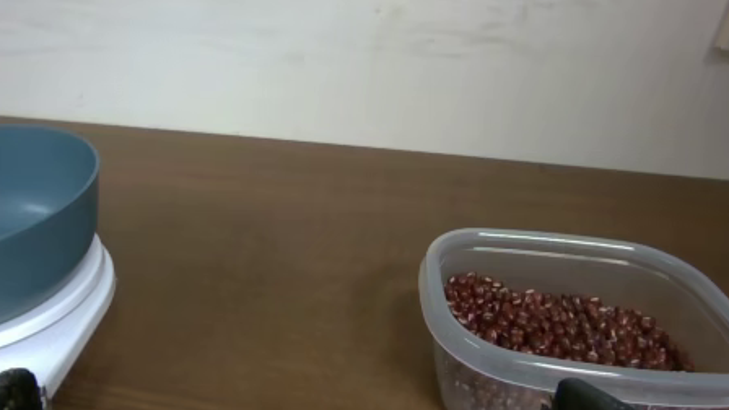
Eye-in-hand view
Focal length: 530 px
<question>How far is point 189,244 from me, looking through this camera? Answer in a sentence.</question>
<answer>Looking through the camera, point 189,244 is about 42.0 centimetres away.</answer>
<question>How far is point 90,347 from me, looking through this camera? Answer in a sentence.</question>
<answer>Looking through the camera, point 90,347 is about 31.2 centimetres away.</answer>
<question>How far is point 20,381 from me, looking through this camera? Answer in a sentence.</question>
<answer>Looking through the camera, point 20,381 is about 8.2 centimetres away.</answer>
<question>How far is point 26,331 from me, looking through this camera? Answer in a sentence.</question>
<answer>Looking through the camera, point 26,331 is about 27.0 centimetres away.</answer>
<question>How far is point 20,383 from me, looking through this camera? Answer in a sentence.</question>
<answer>Looking through the camera, point 20,383 is about 8.2 centimetres away.</answer>
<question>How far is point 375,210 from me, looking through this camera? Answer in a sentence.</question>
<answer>Looking through the camera, point 375,210 is about 50.2 centimetres away.</answer>
